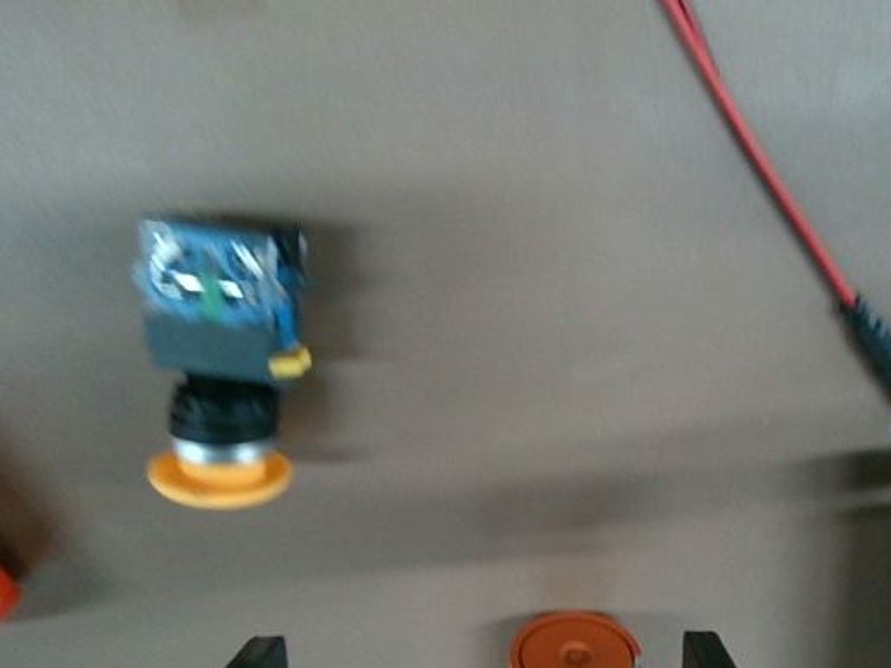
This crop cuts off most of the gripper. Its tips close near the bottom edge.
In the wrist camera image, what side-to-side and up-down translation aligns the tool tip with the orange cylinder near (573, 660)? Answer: 24 mm to the right; 32 mm down
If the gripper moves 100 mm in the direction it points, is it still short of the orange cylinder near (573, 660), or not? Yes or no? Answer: no
